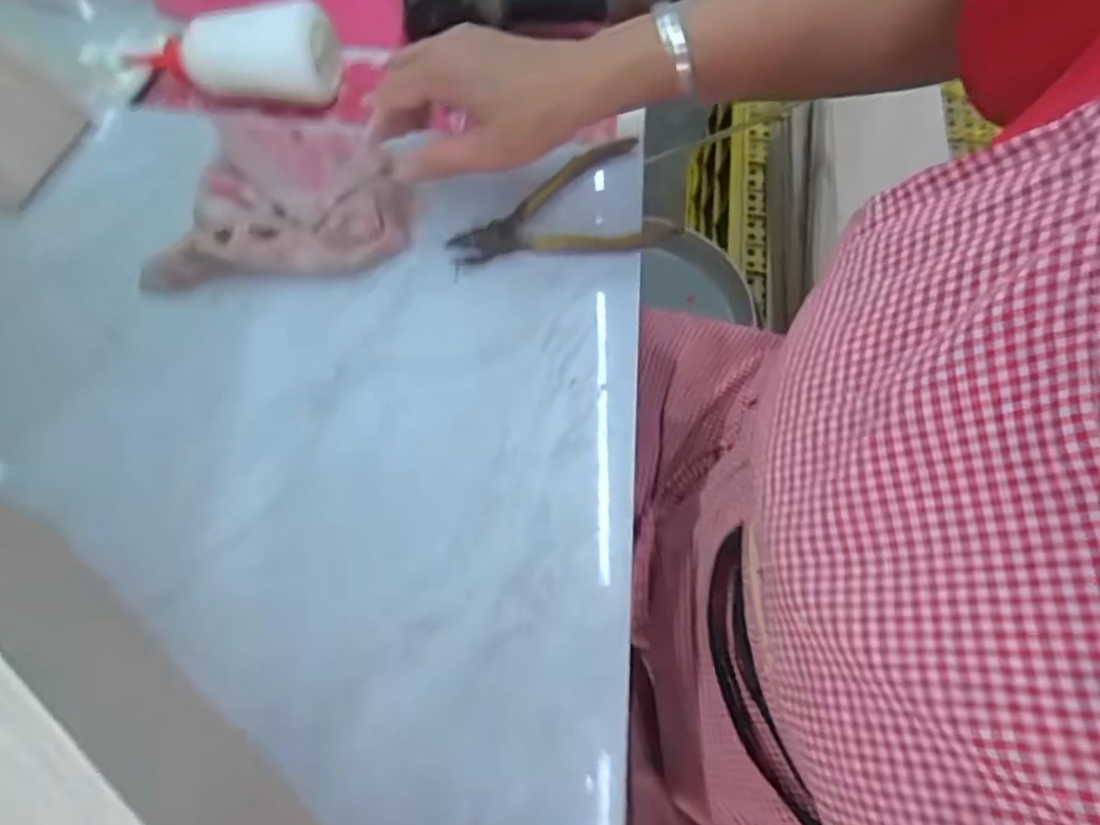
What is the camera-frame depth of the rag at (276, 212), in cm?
44.4
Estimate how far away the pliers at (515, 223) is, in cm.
45.4
